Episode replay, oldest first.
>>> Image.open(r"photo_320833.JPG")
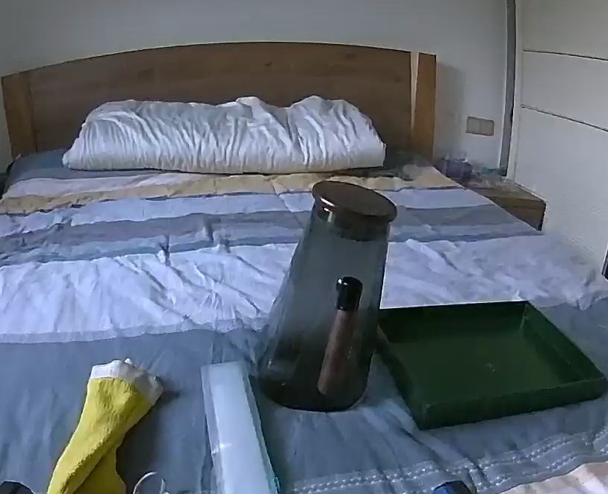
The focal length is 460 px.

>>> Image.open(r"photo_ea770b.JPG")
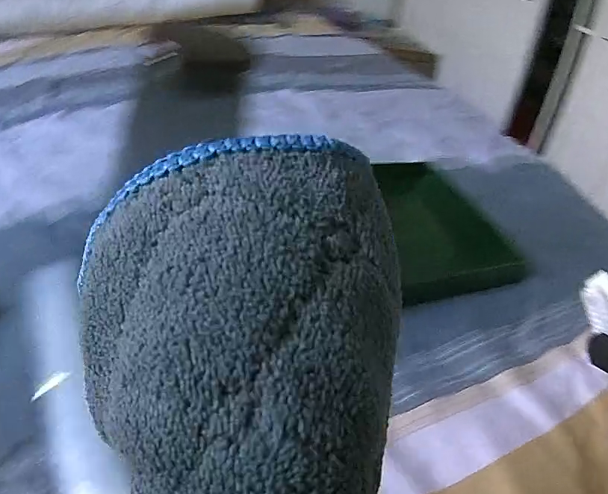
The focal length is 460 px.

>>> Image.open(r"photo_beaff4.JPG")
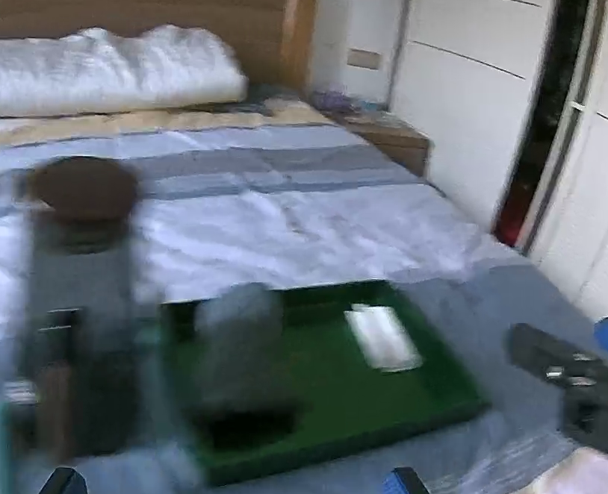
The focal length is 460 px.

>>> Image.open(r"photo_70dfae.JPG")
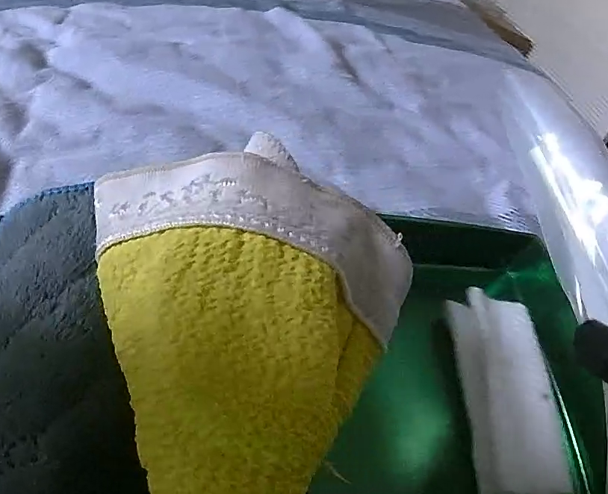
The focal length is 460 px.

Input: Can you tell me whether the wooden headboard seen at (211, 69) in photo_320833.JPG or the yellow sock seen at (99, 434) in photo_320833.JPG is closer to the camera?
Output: the yellow sock
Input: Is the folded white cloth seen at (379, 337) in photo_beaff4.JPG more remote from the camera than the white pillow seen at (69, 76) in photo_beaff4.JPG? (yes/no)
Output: no
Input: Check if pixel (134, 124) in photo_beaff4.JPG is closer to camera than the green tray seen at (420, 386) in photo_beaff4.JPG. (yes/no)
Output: no
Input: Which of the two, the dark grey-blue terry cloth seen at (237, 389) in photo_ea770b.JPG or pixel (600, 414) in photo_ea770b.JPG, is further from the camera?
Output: pixel (600, 414) in photo_ea770b.JPG
